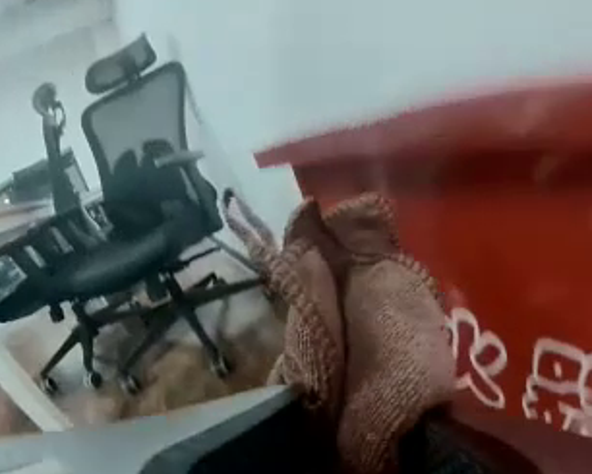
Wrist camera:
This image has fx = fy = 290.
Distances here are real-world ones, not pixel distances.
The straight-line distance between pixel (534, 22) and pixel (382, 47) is 17 cm.
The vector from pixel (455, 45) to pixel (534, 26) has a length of 8 cm.
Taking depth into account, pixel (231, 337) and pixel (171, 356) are 23 cm apart.
